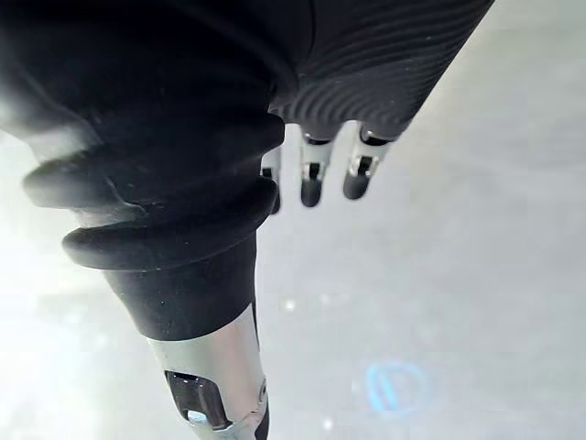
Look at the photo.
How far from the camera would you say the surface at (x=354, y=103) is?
around 3.5 inches
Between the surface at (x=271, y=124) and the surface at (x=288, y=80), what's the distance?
around 0.6 inches
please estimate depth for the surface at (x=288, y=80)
around 2.6 inches
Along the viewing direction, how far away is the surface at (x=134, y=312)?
around 2.5 inches
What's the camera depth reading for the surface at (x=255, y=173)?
around 2.4 inches
